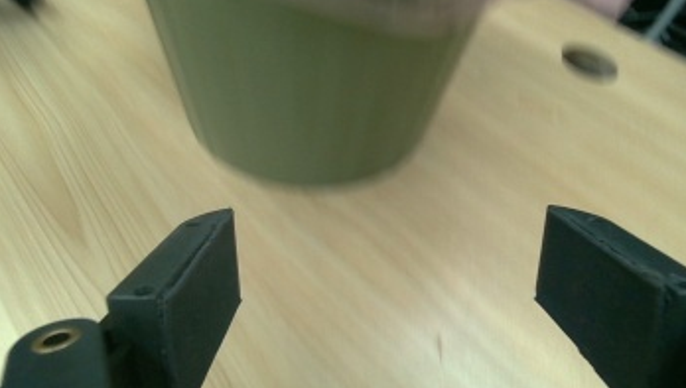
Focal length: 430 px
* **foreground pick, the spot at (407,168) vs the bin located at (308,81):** the bin located at (308,81)
